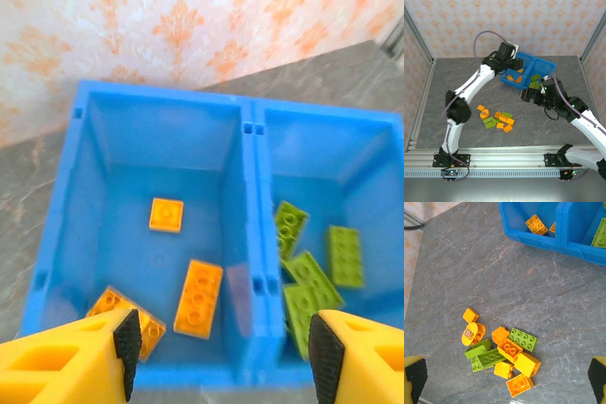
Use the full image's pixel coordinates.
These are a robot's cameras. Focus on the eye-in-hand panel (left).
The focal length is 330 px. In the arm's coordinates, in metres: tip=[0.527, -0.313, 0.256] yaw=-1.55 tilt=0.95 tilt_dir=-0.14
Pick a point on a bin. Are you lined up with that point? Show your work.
Bin: at (246, 168)
Going straight down, the gripper lands at: (174, 358)
Error right in the image ≈ 0.044 m
Error up in the image ≈ 0.136 m
Image right, in the arm's axes = (cos(yaw), sin(yaw)) = (cos(-1.55), sin(-1.55)) = (0.021, -1.000)
Image up, in the arm's axes = (-sin(yaw), cos(yaw)) = (1.000, 0.021)
Move = error right × image right + error up × image up = 0.044 × (0.021, -1.000) + 0.136 × (1.000, 0.021) = (0.137, -0.041) m
New position = tip + move = (0.527, -0.313) + (0.137, -0.041) = (0.664, -0.354) m
Length of the move = √(0.137² + (-0.041)²) = 0.143 m
Lined up (within 0.02 m)? 0.143 ≥ 0.02, so no
